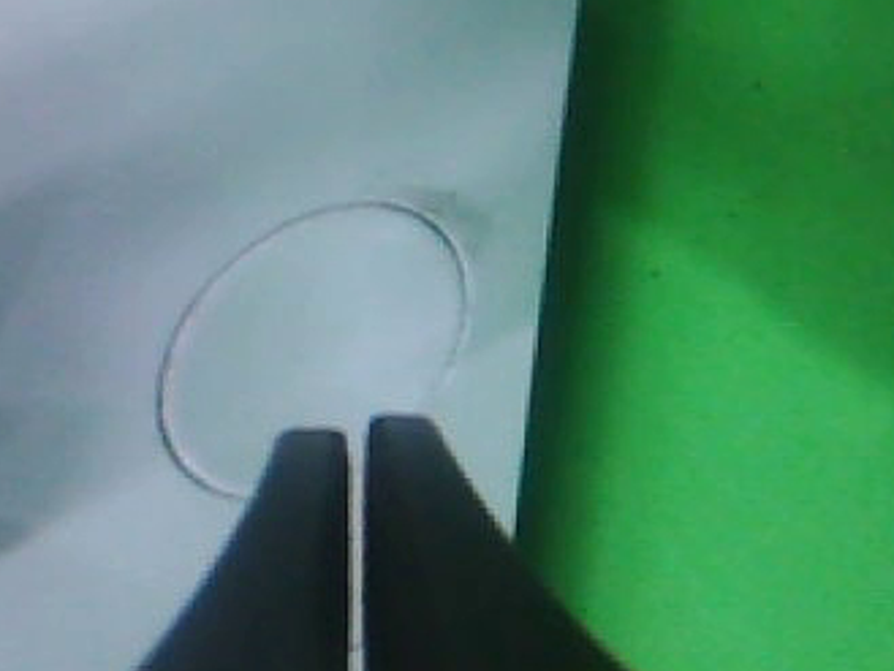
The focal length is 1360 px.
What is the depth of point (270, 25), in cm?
11.5
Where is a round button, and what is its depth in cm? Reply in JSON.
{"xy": [319, 327], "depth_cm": 13.4}
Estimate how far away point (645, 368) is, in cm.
16.0
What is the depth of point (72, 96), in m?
0.109
